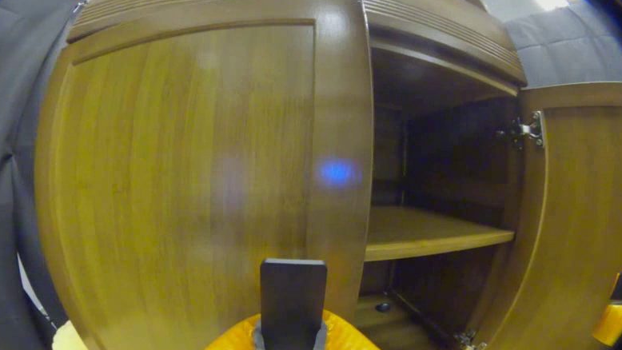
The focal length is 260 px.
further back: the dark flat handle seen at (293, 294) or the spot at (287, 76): the spot at (287, 76)
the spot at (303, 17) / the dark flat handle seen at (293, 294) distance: 201mm
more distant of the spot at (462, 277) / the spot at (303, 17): the spot at (462, 277)
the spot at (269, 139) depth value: 153mm
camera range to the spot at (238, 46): 149mm
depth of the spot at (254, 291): 153mm
